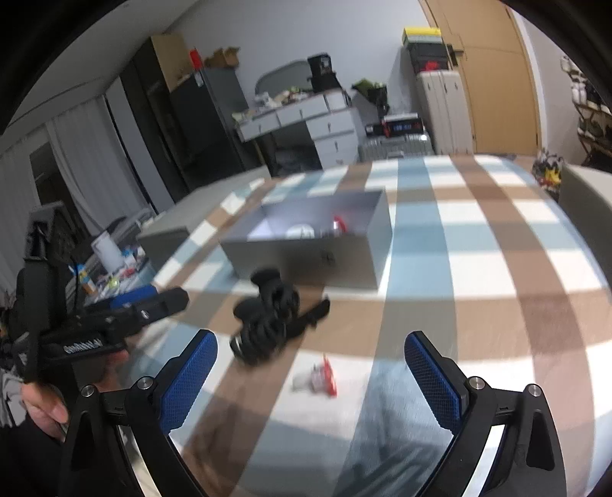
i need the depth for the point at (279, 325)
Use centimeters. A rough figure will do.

Somewhere near 18 cm.

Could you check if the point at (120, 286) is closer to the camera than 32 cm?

No.

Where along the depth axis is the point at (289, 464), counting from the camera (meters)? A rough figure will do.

0.11 m, roughly.

